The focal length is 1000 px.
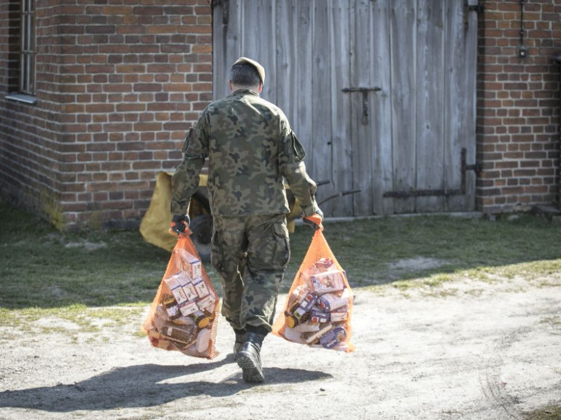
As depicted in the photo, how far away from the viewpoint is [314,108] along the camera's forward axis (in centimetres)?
1018

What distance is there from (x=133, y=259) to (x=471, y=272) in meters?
2.94

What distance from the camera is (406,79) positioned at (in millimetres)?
10432

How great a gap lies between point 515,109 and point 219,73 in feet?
10.7

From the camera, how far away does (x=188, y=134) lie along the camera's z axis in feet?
18.8

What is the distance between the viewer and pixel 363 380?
5.55 m

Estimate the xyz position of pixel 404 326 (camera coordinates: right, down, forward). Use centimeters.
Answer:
(84, 79, 677)

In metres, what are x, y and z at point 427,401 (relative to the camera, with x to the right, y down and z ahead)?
(0.76, 0.99, 5.17)

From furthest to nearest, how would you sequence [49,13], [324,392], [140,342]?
[49,13] → [140,342] → [324,392]

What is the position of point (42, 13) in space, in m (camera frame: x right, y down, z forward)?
(-2.33, -1.93, 9.81)

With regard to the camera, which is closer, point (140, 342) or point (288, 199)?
point (140, 342)

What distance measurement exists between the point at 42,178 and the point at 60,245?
3.99 feet

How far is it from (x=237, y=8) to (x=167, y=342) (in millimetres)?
4808

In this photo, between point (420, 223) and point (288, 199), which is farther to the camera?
point (420, 223)

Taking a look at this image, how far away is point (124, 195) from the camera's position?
9.53 m

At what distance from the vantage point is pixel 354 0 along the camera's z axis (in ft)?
33.3

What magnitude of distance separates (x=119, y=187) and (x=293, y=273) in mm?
2145

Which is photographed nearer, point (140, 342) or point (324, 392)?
point (324, 392)

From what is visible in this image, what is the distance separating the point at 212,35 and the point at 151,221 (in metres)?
2.19

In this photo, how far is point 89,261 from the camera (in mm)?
8674

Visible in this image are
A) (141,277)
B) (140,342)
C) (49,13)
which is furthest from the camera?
(49,13)

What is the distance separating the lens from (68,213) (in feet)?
30.9

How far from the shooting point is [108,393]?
5.32 m
